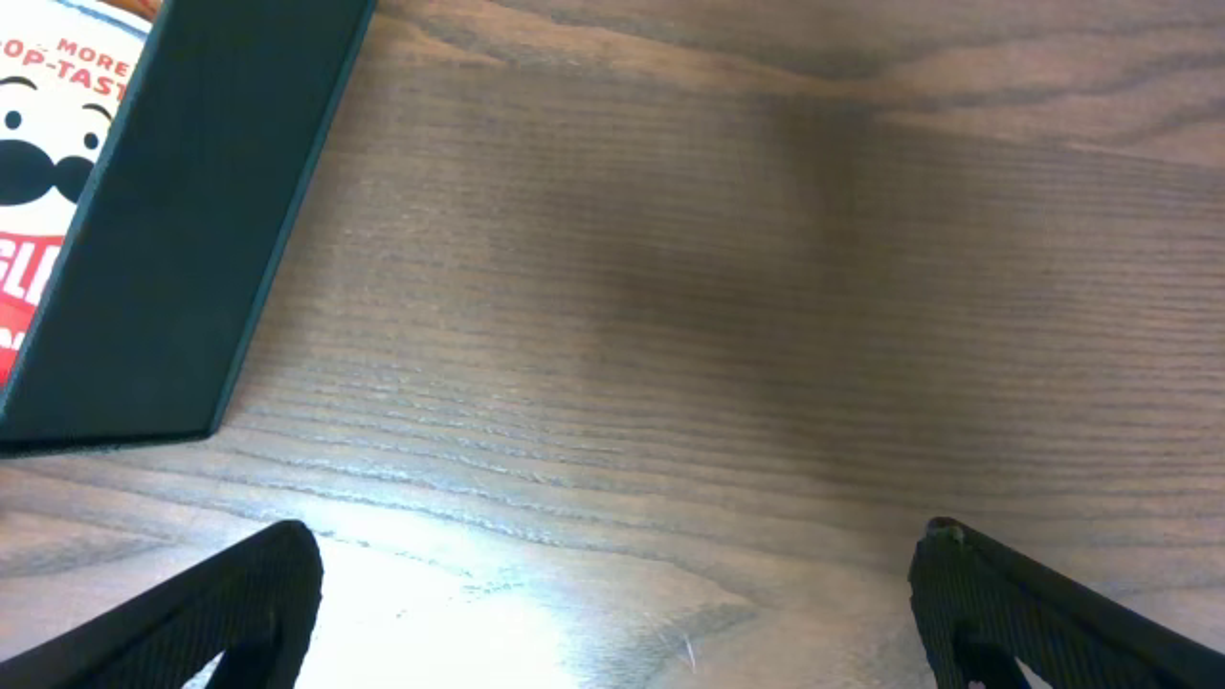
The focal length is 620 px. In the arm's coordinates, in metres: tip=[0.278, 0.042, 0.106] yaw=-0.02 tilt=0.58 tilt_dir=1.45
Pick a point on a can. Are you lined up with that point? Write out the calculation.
Can: at (69, 39)
Spot straight below the gripper: (586, 494)
Error right in the image ≈ -0.127 m
Error up in the image ≈ 0.113 m
Image right, in the arm's axes = (cos(yaw), sin(yaw)) = (cos(-0.02), sin(-0.02)) = (1.000, -0.020)
Image up, in the arm's axes = (-sin(yaw), cos(yaw)) = (0.020, 1.000)
Move = error right * image right + error up * image up = -0.127 * (1.000, -0.020) + 0.113 * (0.020, 1.000) = (-0.125, 0.116) m
Target = tip + move = (0.278, 0.042) + (-0.125, 0.116) = (0.153, 0.158) m
Length of the move = sqrt((-0.125)^2 + 0.116^2) = 0.171 m
Lined up (within 0.02 m)? 0.171 >= 0.02, so no
